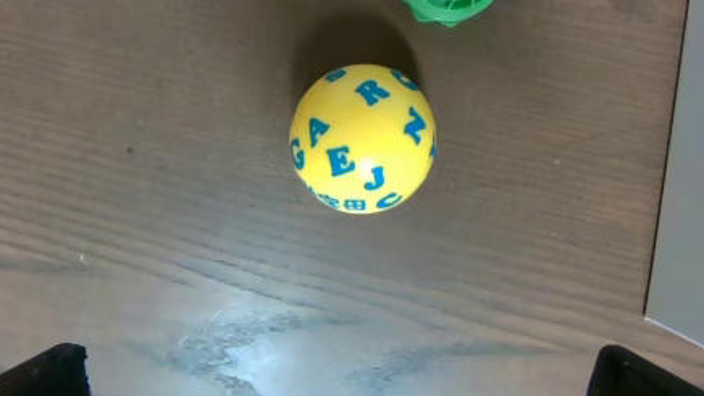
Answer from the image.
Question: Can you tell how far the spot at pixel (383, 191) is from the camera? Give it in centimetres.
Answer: 21.7 centimetres

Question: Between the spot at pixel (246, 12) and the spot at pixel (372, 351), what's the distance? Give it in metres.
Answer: 0.188 metres

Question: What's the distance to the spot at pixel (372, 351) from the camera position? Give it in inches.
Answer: 11.0 inches

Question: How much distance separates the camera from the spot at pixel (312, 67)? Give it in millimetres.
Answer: 267 millimetres

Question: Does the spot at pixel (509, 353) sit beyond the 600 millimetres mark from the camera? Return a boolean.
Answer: false

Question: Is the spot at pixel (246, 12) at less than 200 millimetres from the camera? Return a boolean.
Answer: false

